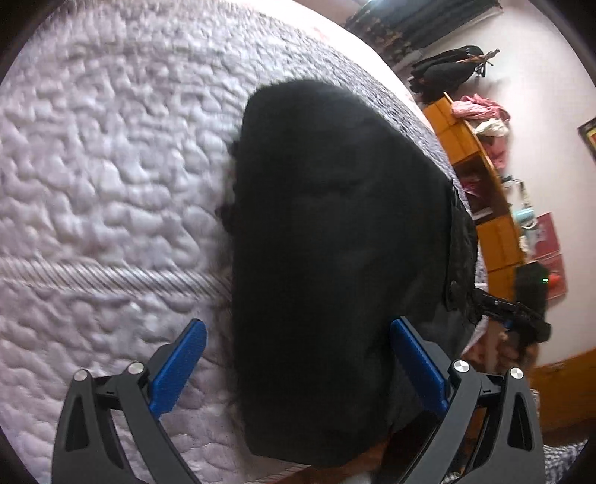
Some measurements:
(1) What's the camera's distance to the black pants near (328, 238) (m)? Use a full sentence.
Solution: Measured from the camera, the black pants near (328, 238) is 0.121 metres away.
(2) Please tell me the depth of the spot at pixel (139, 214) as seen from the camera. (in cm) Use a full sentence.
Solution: The distance from the camera to the spot at pixel (139, 214) is 12.4 centimetres.
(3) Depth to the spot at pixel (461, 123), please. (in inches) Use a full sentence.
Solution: From where the picture was taken, the spot at pixel (461, 123) is about 59.0 inches away.
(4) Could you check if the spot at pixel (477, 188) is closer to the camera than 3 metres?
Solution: yes
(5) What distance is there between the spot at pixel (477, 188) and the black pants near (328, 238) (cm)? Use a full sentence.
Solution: The black pants near (328, 238) lies at a distance from the spot at pixel (477, 188) of about 229.5 centimetres.
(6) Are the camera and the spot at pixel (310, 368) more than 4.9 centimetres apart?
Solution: yes
